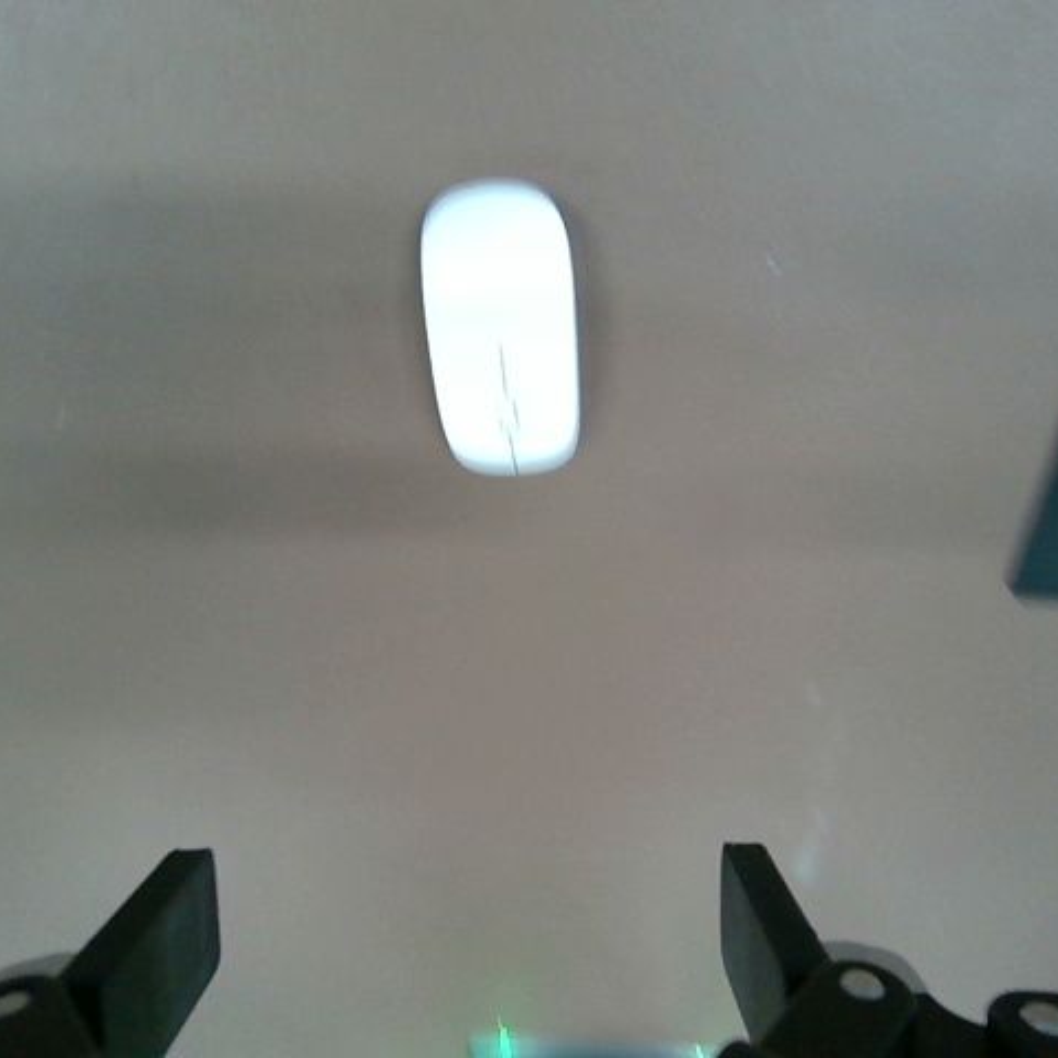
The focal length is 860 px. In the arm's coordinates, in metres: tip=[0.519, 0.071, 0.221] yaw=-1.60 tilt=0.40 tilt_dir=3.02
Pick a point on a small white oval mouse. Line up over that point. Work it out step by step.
Small white oval mouse: pixel (499, 270)
Going straight down, the gripper lands at: (520, 448)
Offset right in the image ≈ -0.007 m
Offset up in the image ≈ 0.073 m
Image right, in the arm's axes = (cos(yaw), sin(yaw)) = (cos(-1.60), sin(-1.60)) = (-0.029, -1.000)
Image up, in the arm's axes = (-sin(yaw), cos(yaw)) = (1.000, -0.029)
Move = offset right × image right + offset up × image up = -0.007 × (-0.029, -1.000) + 0.073 × (1.000, -0.029) = (0.073, 0.005) m
Goal = tip + move = (0.519, 0.071) + (0.073, 0.005) = (0.592, 0.076) m
Length of the move = √(0.073² + 0.005²) = 0.073 m
Already lined up (within 0.02 m)? 0.073 ≥ 0.02, so no
